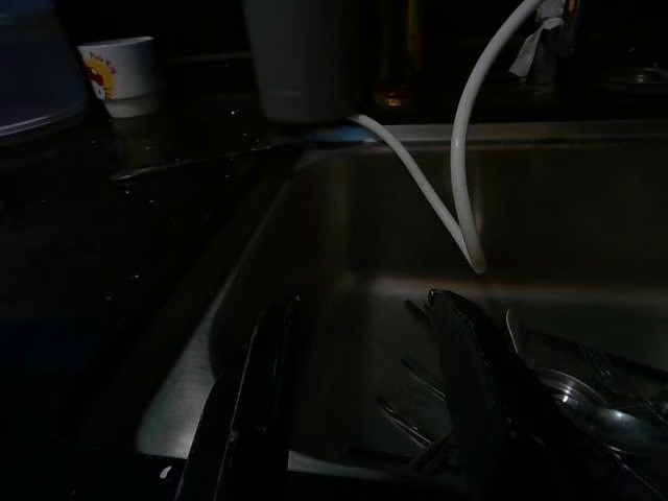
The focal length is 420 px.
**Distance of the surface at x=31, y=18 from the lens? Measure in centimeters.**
44.7 centimeters.

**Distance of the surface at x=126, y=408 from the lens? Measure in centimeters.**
17.1 centimeters.

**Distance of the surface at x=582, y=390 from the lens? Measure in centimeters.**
39.1 centimeters.

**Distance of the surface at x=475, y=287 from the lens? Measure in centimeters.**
49.4 centimeters.

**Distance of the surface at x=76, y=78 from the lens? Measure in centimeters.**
51.7 centimeters.

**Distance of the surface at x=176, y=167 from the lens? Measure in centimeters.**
34.5 centimeters.

